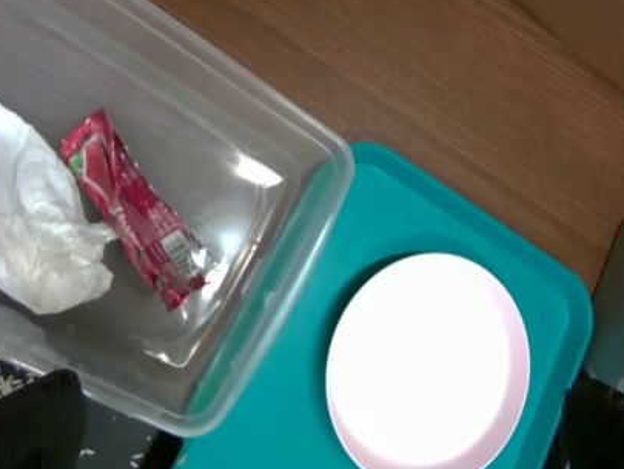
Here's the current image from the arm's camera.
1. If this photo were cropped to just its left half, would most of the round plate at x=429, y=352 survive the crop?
no
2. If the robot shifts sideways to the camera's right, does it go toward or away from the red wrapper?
away from
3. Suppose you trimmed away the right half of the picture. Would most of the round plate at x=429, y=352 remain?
no
